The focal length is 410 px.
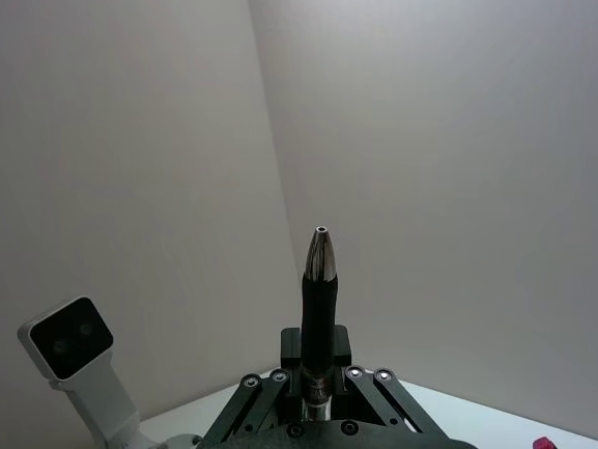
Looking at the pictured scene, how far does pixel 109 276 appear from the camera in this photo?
71.6 cm

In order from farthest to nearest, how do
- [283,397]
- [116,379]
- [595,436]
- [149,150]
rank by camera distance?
[149,150] → [595,436] → [116,379] → [283,397]

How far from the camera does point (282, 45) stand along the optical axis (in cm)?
82.5

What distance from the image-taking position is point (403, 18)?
595 millimetres

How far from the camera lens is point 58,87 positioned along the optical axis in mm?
670

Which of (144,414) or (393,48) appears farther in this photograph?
(144,414)

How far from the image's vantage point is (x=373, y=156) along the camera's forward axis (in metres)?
0.698

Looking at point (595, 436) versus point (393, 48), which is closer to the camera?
point (595, 436)

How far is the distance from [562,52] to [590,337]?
33.8 centimetres

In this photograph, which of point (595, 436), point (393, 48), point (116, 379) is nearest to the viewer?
point (116, 379)

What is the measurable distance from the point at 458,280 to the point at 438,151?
0.198m

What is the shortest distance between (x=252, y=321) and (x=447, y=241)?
442 millimetres

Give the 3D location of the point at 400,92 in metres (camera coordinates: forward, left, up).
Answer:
(0.628, -0.158, 0.205)

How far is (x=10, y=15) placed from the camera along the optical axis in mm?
632

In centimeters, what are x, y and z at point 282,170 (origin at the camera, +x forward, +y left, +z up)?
(91.7, 3.7, 12.1)

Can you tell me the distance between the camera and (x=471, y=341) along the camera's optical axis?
0.625 meters

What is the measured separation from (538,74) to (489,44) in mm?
74

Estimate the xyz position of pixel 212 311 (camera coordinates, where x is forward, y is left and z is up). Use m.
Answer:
(0.816, 0.171, -0.173)

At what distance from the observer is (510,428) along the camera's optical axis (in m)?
0.555

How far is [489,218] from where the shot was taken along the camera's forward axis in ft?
1.853

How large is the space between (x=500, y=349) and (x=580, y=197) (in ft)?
0.816

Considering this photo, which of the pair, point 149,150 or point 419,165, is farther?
point 149,150

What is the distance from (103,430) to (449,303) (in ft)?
1.700
